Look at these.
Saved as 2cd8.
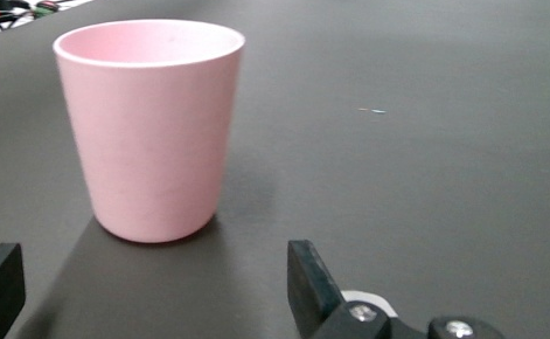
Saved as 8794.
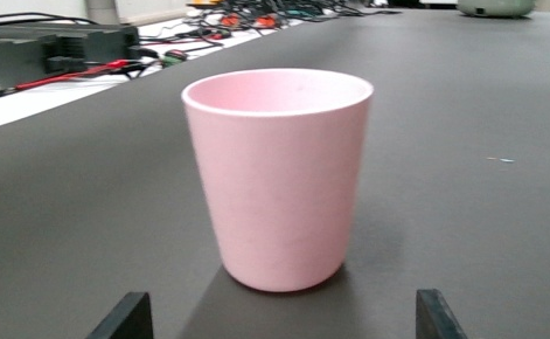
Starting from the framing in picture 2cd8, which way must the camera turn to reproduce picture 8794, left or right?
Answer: Left.
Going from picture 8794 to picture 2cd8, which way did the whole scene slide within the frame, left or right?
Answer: Left.
